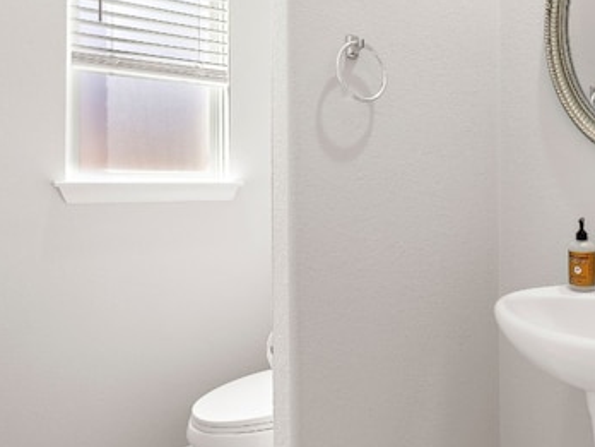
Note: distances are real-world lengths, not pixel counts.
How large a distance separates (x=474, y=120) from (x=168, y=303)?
140 cm

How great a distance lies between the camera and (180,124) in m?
2.12

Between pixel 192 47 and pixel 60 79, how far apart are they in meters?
0.53

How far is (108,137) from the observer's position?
1.98 meters

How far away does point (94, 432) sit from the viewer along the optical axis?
6.47 ft

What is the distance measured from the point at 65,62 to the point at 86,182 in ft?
1.45

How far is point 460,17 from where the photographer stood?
1.35 m

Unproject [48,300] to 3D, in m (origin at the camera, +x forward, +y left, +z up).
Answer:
(1.86, 0.87, -0.26)

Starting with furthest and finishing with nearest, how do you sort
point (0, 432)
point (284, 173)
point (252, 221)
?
point (252, 221) > point (0, 432) > point (284, 173)

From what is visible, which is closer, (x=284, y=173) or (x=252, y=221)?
(x=284, y=173)

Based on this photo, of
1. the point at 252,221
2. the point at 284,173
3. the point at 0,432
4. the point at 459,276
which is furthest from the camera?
the point at 252,221

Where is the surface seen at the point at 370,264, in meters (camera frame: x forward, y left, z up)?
(1.26, -0.19, -0.10)

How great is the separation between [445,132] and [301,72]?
0.49 meters

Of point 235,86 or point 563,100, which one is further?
point 235,86

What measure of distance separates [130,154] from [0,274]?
0.61 m

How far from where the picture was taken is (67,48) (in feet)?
5.98

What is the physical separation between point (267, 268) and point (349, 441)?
110 centimetres

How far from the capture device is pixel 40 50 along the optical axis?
1.77 m

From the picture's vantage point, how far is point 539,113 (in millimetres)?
1327

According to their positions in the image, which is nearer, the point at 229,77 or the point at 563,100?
the point at 563,100

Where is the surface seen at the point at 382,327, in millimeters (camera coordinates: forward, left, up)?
(1293, -231, -273)

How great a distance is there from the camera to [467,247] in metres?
1.42

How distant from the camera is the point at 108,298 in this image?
1.96m
